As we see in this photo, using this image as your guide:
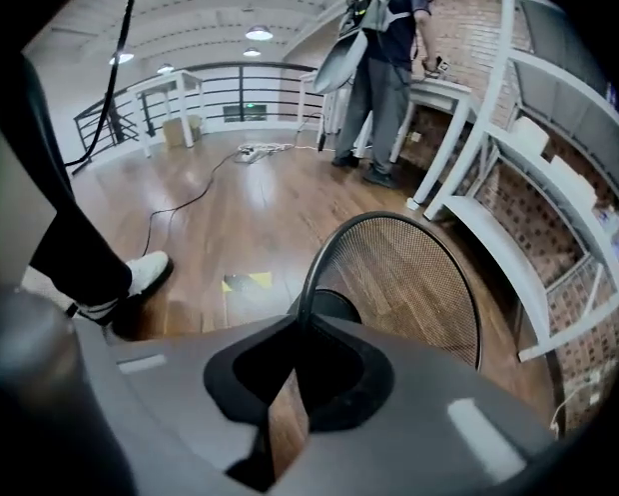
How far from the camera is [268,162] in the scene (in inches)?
38.48

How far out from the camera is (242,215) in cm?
58.6

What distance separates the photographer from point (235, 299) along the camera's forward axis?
0.371 m

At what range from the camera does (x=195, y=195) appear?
2.152 ft

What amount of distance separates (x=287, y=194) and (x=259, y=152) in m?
0.747

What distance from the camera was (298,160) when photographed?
104.1cm

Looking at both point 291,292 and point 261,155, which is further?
point 261,155

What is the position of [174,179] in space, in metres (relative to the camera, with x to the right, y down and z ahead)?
(-0.925, -0.467, 0.769)

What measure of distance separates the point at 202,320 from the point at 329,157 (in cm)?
135.7

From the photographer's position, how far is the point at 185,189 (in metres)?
0.688

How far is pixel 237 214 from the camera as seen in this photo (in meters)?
0.587

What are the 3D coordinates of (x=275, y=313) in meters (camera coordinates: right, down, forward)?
(-0.087, 0.167, 0.362)

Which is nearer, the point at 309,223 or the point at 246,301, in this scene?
the point at 246,301

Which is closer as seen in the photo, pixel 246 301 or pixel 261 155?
pixel 246 301

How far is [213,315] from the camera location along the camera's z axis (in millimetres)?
333

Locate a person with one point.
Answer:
[388, 81]

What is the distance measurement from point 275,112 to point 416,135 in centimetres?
240.5

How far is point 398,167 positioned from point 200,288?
179.9cm

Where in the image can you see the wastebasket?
(417, 279)
